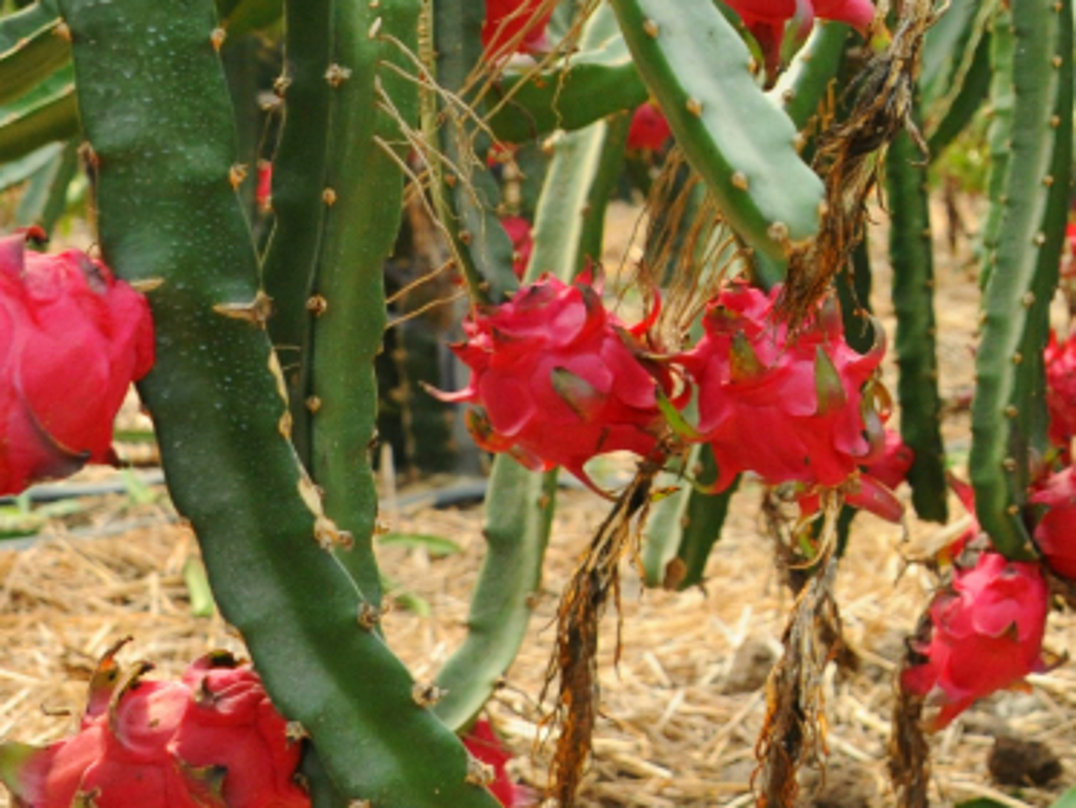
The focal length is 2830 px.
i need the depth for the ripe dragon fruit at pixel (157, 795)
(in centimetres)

Somewhere near 104.2 centimetres.

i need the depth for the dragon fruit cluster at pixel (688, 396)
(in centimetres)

Somewhere near 112.4 centimetres.

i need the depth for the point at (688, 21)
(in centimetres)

Somewhere near 99.4 centimetres.

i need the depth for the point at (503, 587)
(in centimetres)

Somewhere near 128.2 centimetres.

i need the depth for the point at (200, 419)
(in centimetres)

Somewhere near 98.2 centimetres.

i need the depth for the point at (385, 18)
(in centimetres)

Somewhere near 102.9 centimetres.

